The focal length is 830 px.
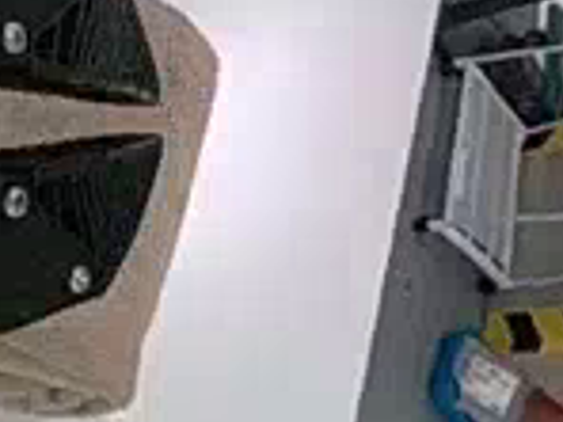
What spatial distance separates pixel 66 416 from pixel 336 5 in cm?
34.3

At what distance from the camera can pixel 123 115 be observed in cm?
37.7

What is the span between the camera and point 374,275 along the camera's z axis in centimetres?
59.1

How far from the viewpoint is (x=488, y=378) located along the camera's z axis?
2.122 meters

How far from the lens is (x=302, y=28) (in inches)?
22.10

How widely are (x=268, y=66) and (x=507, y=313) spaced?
1.932 metres

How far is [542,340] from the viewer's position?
7.396 ft

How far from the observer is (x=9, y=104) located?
1.099ft

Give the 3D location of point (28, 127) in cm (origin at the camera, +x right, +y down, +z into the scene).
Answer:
(-9.5, -3.4, 34.1)

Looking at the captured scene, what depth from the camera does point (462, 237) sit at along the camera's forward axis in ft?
7.156

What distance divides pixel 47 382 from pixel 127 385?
0.030m

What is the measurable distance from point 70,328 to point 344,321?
0.826 feet

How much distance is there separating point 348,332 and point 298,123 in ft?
0.468

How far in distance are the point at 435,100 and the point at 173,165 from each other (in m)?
1.963

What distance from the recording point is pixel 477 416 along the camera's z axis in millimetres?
2092

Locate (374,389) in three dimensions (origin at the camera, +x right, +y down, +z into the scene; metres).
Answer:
(0.221, 0.405, 1.936)

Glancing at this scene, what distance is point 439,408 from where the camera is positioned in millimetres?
2108

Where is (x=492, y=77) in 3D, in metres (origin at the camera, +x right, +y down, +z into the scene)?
(0.670, -0.420, 2.532)
